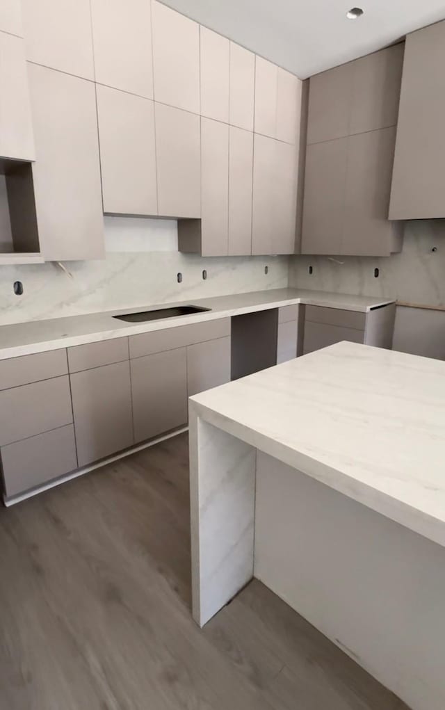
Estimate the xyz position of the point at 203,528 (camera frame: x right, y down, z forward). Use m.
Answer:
(-0.06, 0.57, 1.28)

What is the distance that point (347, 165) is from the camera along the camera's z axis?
3.23 meters

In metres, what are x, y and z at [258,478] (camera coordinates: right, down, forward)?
(0.13, 0.46, 1.45)

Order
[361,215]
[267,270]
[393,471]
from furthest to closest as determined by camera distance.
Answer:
[267,270], [361,215], [393,471]

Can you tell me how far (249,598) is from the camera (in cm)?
148

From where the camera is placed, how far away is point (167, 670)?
122 centimetres

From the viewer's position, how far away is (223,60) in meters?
2.71

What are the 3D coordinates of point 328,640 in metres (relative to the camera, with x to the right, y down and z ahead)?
(0.36, 0.97, 1.32)

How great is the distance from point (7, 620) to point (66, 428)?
0.89 meters

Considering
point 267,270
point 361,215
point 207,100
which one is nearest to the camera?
point 207,100

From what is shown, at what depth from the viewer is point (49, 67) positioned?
76.1 inches

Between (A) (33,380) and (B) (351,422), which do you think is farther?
(A) (33,380)

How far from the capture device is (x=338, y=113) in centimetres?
320

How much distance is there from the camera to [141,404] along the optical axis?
2402 mm

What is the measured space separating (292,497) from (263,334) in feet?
7.38

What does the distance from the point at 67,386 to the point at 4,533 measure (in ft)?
2.39

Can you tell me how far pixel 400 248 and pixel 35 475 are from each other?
10.4 feet

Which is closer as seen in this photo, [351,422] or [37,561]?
[351,422]

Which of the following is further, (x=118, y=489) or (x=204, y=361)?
(x=204, y=361)

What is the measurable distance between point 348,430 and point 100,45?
2.37 m

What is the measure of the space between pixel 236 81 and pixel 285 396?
268 cm

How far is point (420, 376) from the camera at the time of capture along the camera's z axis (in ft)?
4.45

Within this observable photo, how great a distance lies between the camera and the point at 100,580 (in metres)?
1.55
